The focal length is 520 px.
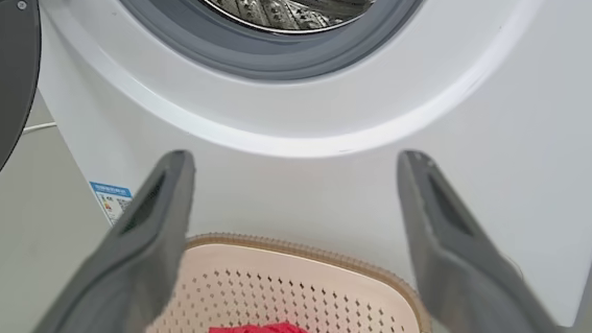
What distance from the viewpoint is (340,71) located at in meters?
0.477

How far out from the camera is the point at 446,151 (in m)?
0.470

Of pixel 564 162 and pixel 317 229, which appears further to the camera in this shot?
pixel 317 229

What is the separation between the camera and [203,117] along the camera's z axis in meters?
0.569

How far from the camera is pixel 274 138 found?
0.550 m

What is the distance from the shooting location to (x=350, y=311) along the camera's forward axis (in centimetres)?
56.8

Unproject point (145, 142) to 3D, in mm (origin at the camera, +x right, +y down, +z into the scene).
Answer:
(-178, -29, 605)

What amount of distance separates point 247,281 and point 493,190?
290mm

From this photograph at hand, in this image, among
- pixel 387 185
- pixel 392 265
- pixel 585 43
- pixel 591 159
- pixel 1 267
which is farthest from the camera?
pixel 1 267

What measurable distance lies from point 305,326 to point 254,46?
329mm

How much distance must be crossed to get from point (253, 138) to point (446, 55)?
8.78 inches

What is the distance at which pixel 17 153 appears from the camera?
110.1 cm

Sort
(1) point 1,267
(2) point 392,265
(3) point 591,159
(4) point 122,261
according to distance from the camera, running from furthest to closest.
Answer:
(1) point 1,267
(2) point 392,265
(3) point 591,159
(4) point 122,261

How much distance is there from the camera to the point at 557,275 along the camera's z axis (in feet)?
1.735

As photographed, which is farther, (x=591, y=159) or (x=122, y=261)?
(x=591, y=159)

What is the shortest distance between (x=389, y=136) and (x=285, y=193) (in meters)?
0.149

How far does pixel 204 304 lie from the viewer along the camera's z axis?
614 millimetres

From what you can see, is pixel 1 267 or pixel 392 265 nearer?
pixel 392 265

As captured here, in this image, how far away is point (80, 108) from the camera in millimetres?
607

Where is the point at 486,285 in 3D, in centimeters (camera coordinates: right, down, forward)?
(2.9, 1.8, 8.1)

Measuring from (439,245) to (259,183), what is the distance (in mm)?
501

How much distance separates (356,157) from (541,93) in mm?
177

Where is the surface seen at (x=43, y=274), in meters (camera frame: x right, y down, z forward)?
(-0.396, 0.167, 0.806)
